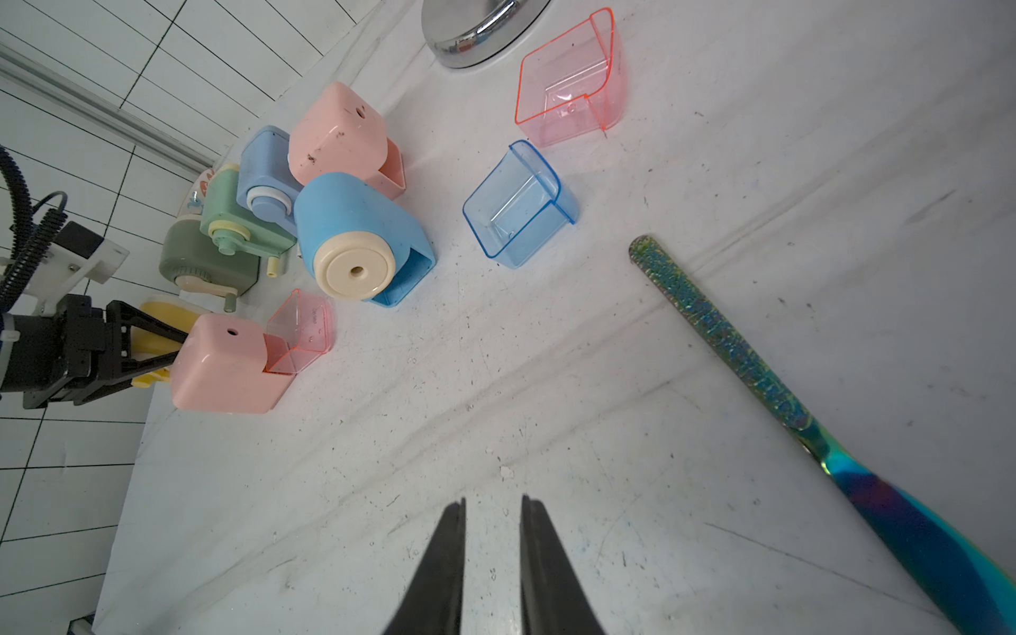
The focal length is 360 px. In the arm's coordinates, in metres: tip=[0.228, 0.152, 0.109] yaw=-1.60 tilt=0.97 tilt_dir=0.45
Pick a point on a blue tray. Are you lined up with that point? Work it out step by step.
Blue tray: at (517, 208)
Going straight down, the gripper lands at: (608, 495)
Error right in the picture ≈ -0.043 m
Error up in the picture ≈ 0.166 m
Picture right, in the arm's axes = (cos(yaw), sin(yaw)) = (cos(-1.60), sin(-1.60)) = (-0.029, -1.000)
Picture up, in the arm's axes = (-sin(yaw), cos(yaw)) = (1.000, -0.029)
Move = error right × picture right + error up × picture up = -0.043 × (-0.029, -1.000) + 0.166 × (1.000, -0.029) = (0.167, 0.038) m
Target = tip + move = (0.228, 0.152) + (0.167, 0.038) = (0.395, 0.190) m
Length of the move = √(0.167² + 0.038²) = 0.171 m
Lined up (within 0.02 m)? 0.171 ≥ 0.02, so no
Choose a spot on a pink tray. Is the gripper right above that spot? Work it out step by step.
Pink tray: at (571, 81)
Going straight down, the gripper lands at: (608, 495)
Error right in the picture ≈ 0.004 m
Error up in the picture ≈ 0.244 m
Picture right, in the arm's axes = (cos(yaw), sin(yaw)) = (cos(-1.60), sin(-1.60)) = (-0.029, -1.000)
Picture up, in the arm's axes = (-sin(yaw), cos(yaw)) = (1.000, -0.029)
Move = error right × picture right + error up × picture up = 0.004 × (-0.029, -1.000) + 0.244 × (1.000, -0.029) = (0.244, -0.011) m
Target = tip + move = (0.228, 0.152) + (0.244, -0.011) = (0.472, 0.141) m
Length of the move = √(0.244² + (-0.011)²) = 0.244 m
Lined up (within 0.02 m)? 0.244 ≥ 0.02, so no
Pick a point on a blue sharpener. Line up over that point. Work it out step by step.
Blue sharpener: at (356, 242)
Going straight down, the gripper lands at: (608, 495)
Error right in the picture ≈ -0.112 m
Error up in the picture ≈ 0.126 m
Picture right, in the arm's axes = (cos(yaw), sin(yaw)) = (cos(-1.60), sin(-1.60)) = (-0.029, -1.000)
Picture up, in the arm's axes = (-sin(yaw), cos(yaw)) = (1.000, -0.029)
Move = error right × picture right + error up × picture up = -0.112 × (-0.029, -1.000) + 0.126 × (1.000, -0.029) = (0.129, 0.108) m
Target = tip + move = (0.228, 0.152) + (0.129, 0.108) = (0.357, 0.260) m
Length of the move = √(0.129² + 0.108²) = 0.168 m
Already lined up (within 0.02 m)? 0.168 ≥ 0.02, so no
